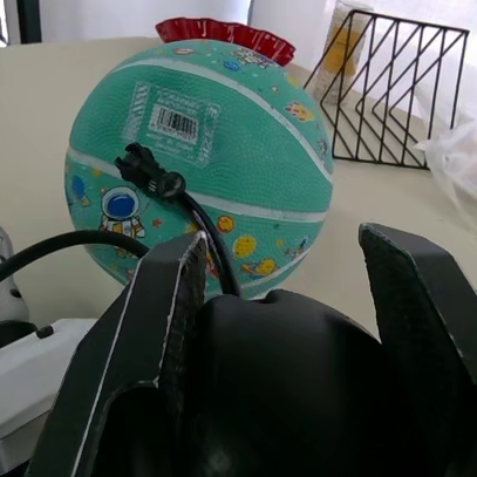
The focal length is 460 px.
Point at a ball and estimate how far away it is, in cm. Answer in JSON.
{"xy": [220, 114], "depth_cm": 22.8}
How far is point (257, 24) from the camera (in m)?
1.052
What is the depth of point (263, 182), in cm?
23.2
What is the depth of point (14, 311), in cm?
19.6
